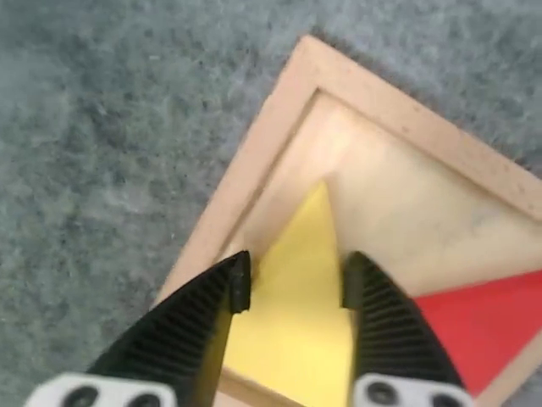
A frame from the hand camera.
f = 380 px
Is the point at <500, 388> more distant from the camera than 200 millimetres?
no
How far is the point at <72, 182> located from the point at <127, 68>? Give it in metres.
0.04 metres
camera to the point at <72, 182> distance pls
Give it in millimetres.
116 millimetres
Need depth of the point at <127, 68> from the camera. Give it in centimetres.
11 centimetres
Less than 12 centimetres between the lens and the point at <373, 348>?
yes
